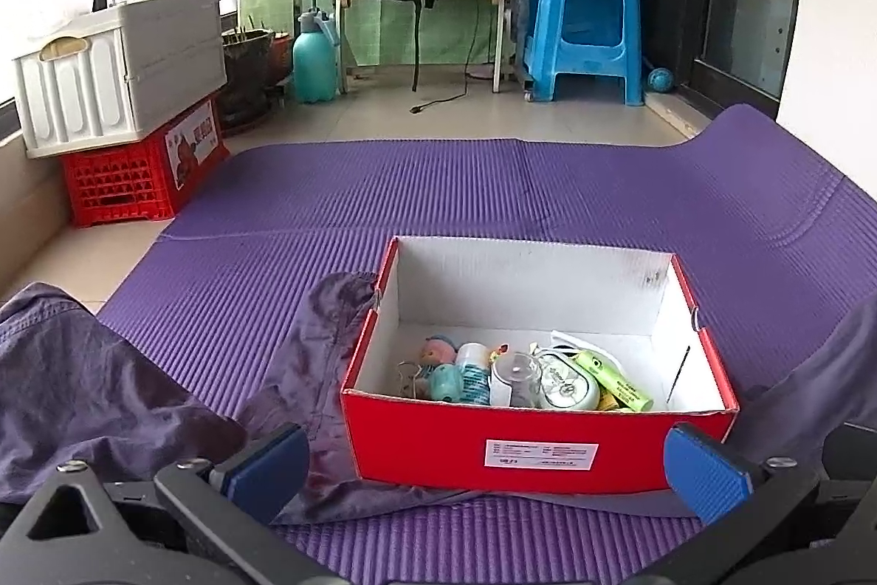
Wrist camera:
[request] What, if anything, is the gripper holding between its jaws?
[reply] The gripper's jaws are open and not holding anything.
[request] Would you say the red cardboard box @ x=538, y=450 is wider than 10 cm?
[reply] Yes
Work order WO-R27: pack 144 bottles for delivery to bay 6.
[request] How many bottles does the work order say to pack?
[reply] The work order says to pack 144 bottles.
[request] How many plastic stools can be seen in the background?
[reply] One stool
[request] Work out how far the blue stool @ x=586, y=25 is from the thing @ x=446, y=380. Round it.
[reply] 139 cm
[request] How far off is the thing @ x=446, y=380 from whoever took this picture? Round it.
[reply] 46 cm
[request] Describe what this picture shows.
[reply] An open red box with a white interior holds an assortment of small items on a purple mat, with dark purple cloth around it and gripper jaws in the foreground.
